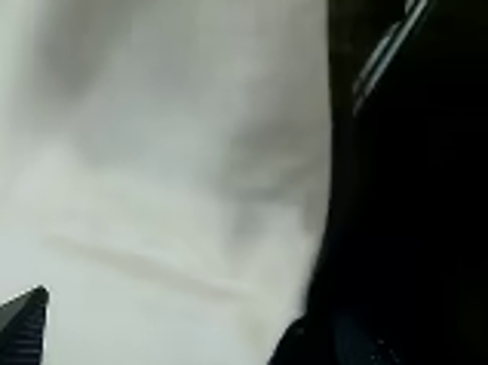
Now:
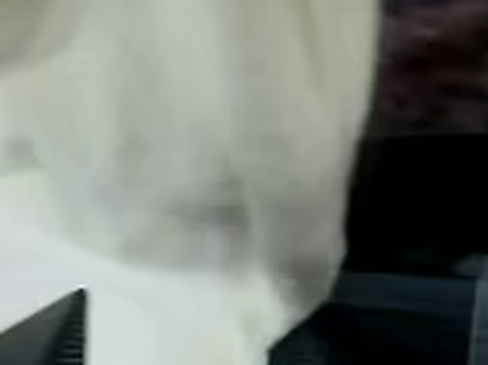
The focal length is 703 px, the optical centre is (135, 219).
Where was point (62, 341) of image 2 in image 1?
on the gripper
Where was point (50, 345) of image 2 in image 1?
on the gripper
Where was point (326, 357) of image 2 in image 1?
on the gripper
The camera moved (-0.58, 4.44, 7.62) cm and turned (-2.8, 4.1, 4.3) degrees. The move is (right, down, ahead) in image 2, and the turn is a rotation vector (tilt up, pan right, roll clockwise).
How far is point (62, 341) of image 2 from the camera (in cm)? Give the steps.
In image 1: it moves with the camera, so can't triangulate
Estimated depth ≈ 14.4 cm
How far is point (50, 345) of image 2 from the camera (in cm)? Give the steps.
In image 1: it moves with the camera, so can't triangulate
Estimated depth ≈ 14.1 cm
